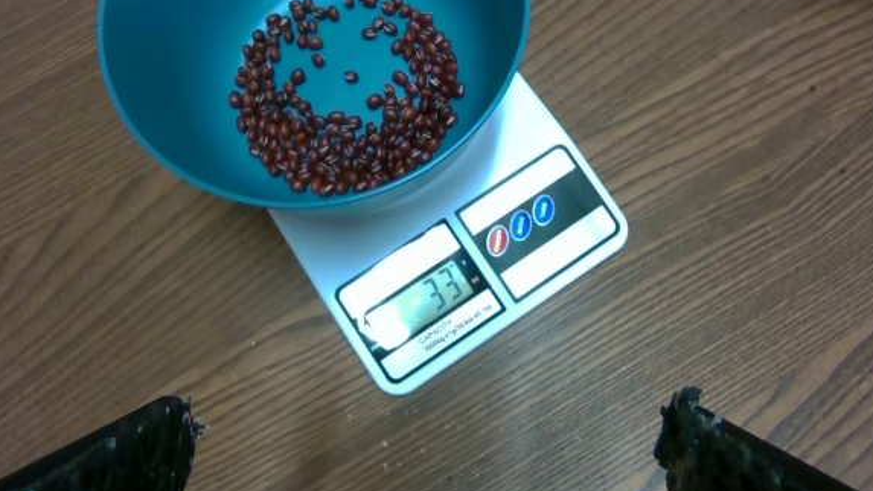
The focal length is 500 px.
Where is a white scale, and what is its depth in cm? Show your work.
Location: (434, 267)
Endpoints: (330, 308), (577, 150)
Size in the image = √((577 - 330)² + (308 - 150)²) = 293 px
True size ≈ 15.1 cm
Depth = focal length · true size / size in the image = 500 · 15.1 / 293 = 25.8 cm
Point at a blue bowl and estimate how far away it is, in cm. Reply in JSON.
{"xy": [177, 22], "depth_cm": 22.2}
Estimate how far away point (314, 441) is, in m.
0.253
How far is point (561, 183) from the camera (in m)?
0.256
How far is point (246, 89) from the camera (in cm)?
24.6
